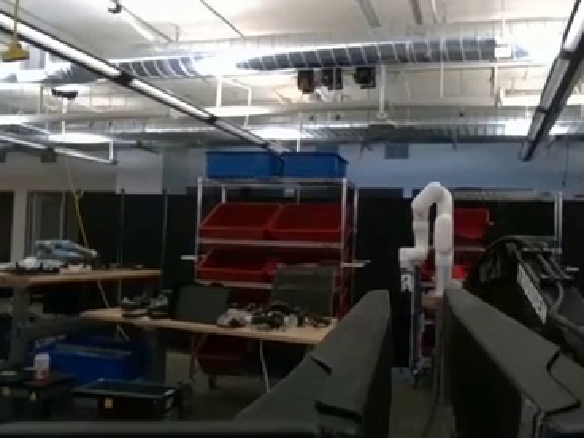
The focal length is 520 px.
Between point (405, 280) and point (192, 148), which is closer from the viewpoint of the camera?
point (405, 280)

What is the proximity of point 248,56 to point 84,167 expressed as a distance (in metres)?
2.58

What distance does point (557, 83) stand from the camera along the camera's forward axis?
2.96m

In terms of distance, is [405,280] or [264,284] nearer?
[405,280]

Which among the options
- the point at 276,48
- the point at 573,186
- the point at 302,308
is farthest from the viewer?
the point at 573,186

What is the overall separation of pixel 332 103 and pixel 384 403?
193.88 inches

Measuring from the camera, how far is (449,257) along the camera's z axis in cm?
264.6

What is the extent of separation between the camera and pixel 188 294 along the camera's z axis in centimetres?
323.4

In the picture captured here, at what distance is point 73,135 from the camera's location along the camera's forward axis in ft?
18.19

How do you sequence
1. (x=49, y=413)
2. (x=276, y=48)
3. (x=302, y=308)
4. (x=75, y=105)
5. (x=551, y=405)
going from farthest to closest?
1. (x=75, y=105)
2. (x=276, y=48)
3. (x=302, y=308)
4. (x=49, y=413)
5. (x=551, y=405)

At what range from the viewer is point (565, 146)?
4701mm

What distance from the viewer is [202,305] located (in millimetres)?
3135

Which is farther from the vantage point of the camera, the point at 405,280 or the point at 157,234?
the point at 157,234

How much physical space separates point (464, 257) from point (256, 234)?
1475 mm

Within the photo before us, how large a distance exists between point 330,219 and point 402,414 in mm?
1447

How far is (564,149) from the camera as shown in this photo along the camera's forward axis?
15.415ft

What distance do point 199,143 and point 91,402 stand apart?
3328mm

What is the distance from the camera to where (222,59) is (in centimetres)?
399.6

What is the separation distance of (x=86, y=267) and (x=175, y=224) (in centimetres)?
102.1

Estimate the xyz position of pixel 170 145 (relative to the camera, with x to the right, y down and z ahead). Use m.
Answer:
(-1.219, -0.755, 5.517)

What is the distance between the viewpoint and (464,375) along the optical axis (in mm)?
86

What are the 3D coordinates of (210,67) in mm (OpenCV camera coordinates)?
(-609, -1162, 4087)

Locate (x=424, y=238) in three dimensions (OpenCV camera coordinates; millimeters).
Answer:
(728, 109, 2747)
